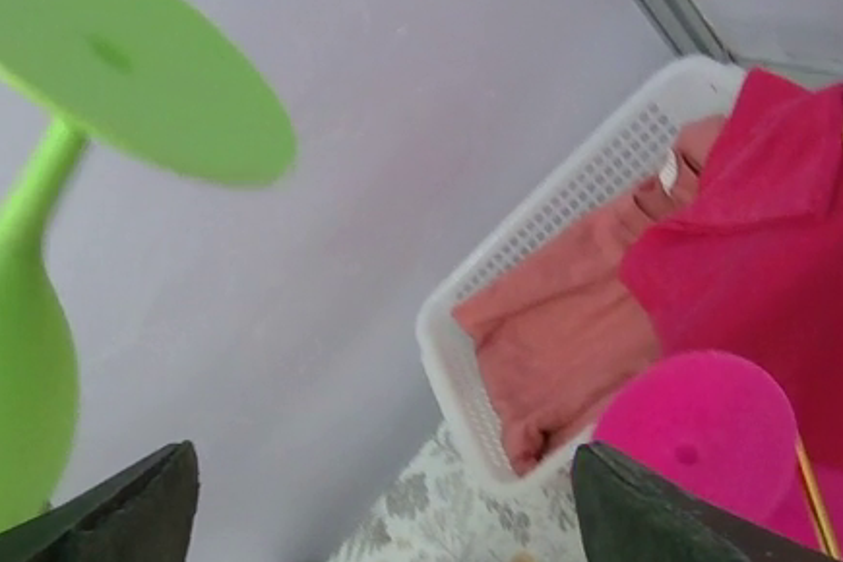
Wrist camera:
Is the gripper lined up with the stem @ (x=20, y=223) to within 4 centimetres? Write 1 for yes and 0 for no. 0
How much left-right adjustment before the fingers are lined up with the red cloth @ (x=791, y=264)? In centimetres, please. Right: 24.5 centimetres
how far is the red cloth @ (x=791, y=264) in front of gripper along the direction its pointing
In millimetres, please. 260 millimetres
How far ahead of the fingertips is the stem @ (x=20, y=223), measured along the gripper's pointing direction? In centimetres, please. 3.6 centimetres
